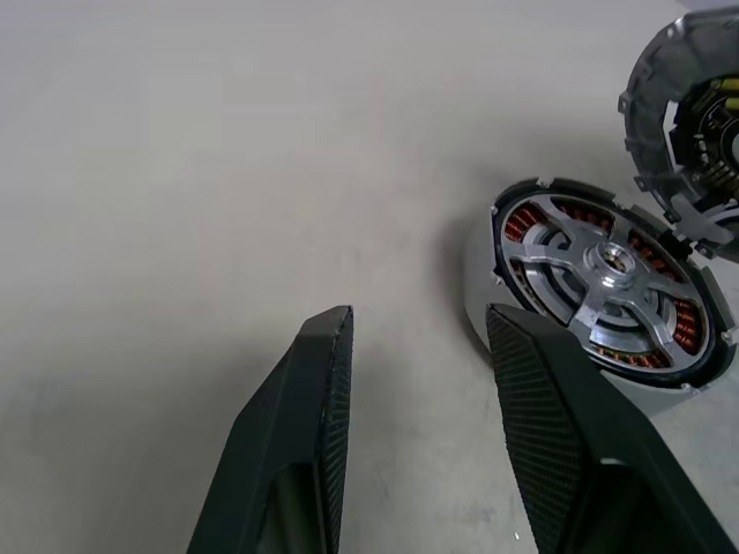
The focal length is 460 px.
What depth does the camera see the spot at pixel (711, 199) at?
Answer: Looks like 13.4 cm.
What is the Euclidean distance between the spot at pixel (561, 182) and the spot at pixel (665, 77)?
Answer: It comes to 4.7 cm.
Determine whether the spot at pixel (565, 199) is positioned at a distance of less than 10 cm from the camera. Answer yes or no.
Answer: No.
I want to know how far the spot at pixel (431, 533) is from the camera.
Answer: Approximately 10.6 cm.
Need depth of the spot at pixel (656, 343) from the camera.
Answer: Close to 13.3 cm.
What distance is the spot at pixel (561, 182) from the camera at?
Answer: The depth is 17.1 cm.
